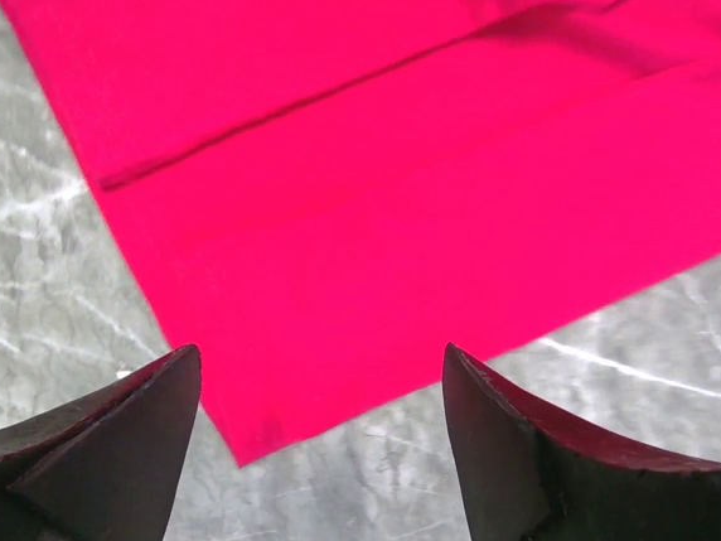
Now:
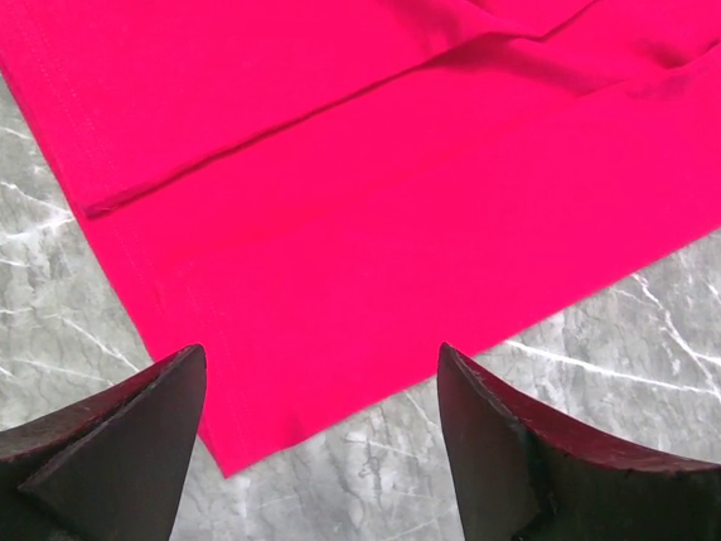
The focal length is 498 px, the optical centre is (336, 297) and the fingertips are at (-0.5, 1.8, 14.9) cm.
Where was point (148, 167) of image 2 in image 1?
[167, 137]
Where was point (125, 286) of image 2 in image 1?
[140, 264]
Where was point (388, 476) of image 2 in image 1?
[407, 472]
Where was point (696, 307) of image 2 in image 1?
out of view
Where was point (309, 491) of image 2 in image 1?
[325, 484]
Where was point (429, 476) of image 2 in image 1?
[448, 473]
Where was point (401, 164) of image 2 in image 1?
[440, 145]
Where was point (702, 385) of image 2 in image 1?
out of view
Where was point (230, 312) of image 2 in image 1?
[249, 295]
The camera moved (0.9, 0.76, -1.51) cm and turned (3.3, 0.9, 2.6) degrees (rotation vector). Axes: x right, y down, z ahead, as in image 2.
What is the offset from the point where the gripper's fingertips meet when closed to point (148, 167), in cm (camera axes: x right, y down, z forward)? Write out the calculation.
Match in image 1: (167, 137)
Lens distortion: small
Without the rotation = (167, 137) rotated by (-3.3, -0.9, -2.6) degrees = (155, 175)
Parallax in y = 175 - 167 = 8 px, too small to triangulate
Depth by eye ~ 23.6 cm
Right of the camera = (x - centre x) * depth / focal length = (148 - 336) * 23.6 / 498 = -8.9 cm
Down from the camera = (y - centre y) * depth / focal length = (167 - 297) * 23.6 / 498 = -6.2 cm
From the fingertips = (right, down, depth) - fingertips = (-8.9, -6.2, 23.6) - (-0.5, 1.8, 14.9) = (-8.4, -8.0, 8.7) cm
Between the fingers? no
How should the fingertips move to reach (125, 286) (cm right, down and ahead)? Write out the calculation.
Match in image 1: (140, 264)
Lens distortion: small
Without the rotation = (140, 264) rotated by (-3.3, -0.9, -2.6) degrees = (131, 302)
Parallax in y = 302 - 286 = 16 px
Pixels from centre = 302 - 297 = 5 px
Depth = (focal length * move down - pixels from centre * move ahead) / parallax = (498 * 0.76 - 5 * (-1.51)) / 16 = (378.48 - (-7.55)) / 16 = 386.03 / 16 = 24.1 cm
Right of the camera = (x - centre x) * depth / focal length = (125 - 336) * 24.1 / 498 = -10.2 cm
Down from the camera = (y - centre y) * depth / focal length = (286 - 297) * 24.1 / 498 = -0.5 cm
From the fingertips = (right, down, depth) - fingertips = (-10.2, -0.5, 24.1) - (-0.5, 1.8, 14.9) = (-9.7, -2.3, 9.2) cm
Between the fingers? no
